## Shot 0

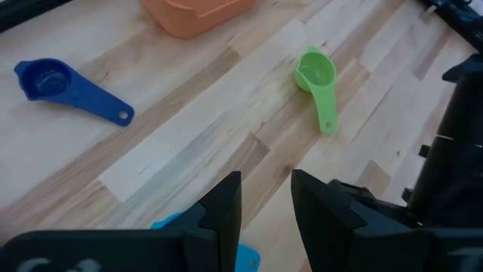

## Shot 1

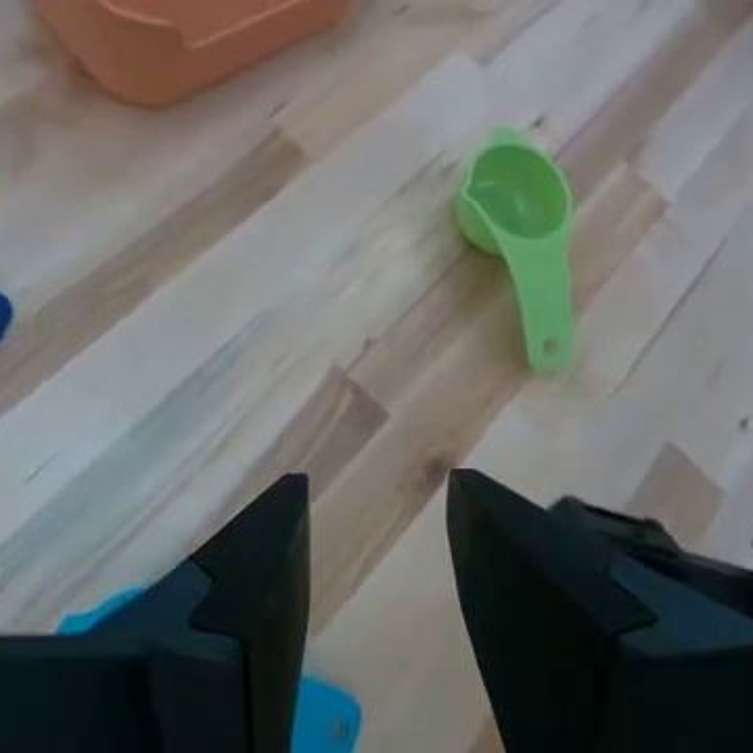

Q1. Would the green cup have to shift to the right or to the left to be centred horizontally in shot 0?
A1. Left.

